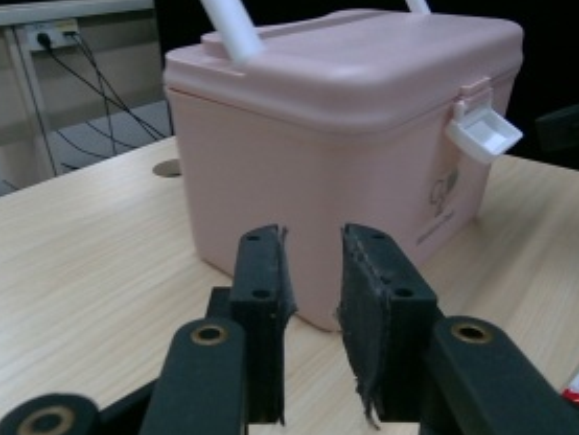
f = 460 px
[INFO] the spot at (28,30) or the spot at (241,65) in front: The spot at (241,65).
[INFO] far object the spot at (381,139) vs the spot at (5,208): The spot at (5,208).
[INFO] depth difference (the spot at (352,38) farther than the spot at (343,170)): 0.047 m.
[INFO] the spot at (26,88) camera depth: 1.405 m.
